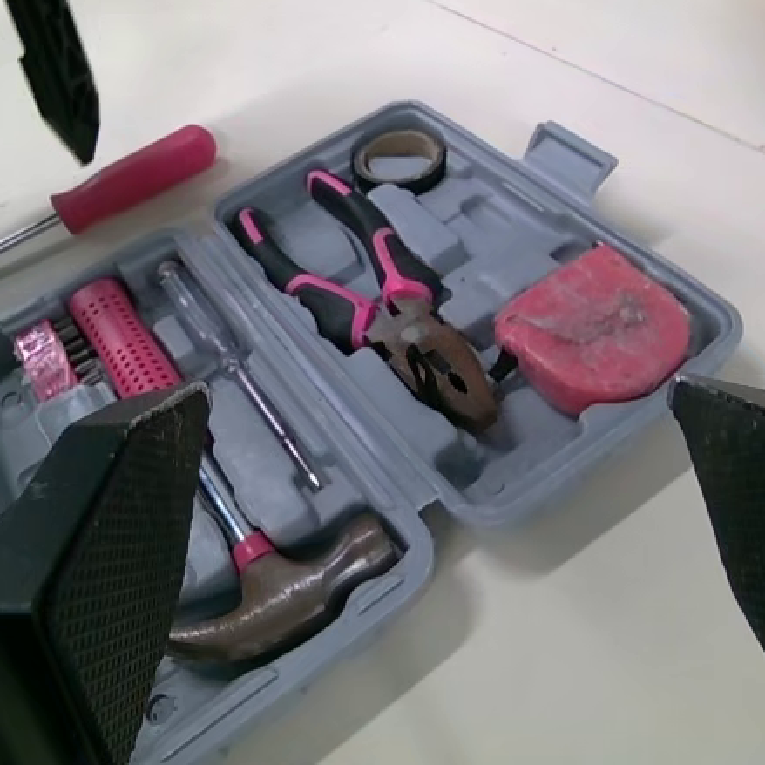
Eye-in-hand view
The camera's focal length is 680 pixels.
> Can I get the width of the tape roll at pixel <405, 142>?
1.7 inches.
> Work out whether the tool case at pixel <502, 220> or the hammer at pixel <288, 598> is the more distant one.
The tool case.
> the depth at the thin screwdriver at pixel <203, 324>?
10.6 inches.
